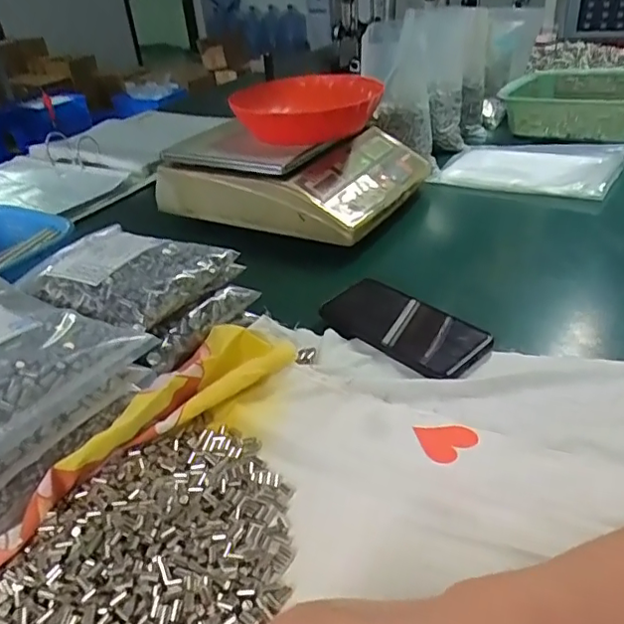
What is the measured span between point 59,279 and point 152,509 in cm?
23.2

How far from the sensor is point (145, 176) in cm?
99.3

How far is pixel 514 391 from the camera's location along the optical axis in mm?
468

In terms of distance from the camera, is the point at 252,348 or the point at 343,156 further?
the point at 343,156

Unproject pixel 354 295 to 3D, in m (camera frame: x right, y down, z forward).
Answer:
(0.044, -0.017, 0.590)

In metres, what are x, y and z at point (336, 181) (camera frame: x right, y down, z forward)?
(0.031, -0.169, 0.734)

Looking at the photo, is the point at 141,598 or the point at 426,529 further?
the point at 426,529

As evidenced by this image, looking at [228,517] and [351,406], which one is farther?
[351,406]

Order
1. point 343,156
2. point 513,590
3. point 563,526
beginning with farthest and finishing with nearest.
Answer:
1. point 343,156
2. point 563,526
3. point 513,590

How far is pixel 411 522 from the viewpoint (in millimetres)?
376

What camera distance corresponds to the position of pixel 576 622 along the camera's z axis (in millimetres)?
239

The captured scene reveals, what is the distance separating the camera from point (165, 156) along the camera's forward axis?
77.0cm

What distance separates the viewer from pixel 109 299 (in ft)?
1.557

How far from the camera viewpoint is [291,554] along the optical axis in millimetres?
362

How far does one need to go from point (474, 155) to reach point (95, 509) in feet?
2.584

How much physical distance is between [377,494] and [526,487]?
102 mm

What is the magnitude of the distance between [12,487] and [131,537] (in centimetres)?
9.2

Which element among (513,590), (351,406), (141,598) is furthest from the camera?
(351,406)

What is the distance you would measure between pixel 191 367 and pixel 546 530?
0.285m

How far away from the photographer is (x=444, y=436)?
435 mm

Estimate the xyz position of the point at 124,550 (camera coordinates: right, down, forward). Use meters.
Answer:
(-0.115, 0.147, 0.350)

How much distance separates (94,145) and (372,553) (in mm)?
915

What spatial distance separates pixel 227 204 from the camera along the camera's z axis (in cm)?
75.5
